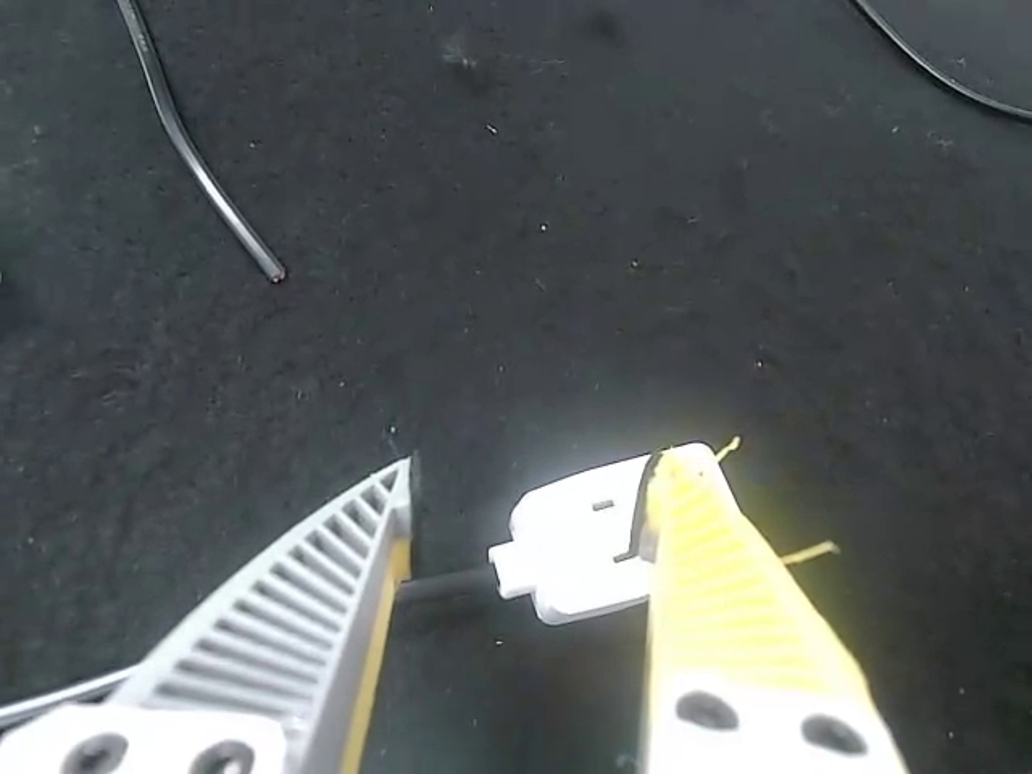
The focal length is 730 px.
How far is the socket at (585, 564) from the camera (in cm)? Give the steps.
Real size: about 2.9 cm
Edge pixels: (562, 480), (599, 615)
Size in the image = sqrt((599 - 562)^2 + (615 - 480)^2) = 140 px
Distance = focal length * real size / size in the image = 730 * 2.9 / 140 = 15.1 cm
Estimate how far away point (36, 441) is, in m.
0.17
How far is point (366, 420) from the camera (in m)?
0.18
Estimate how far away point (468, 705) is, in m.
0.16
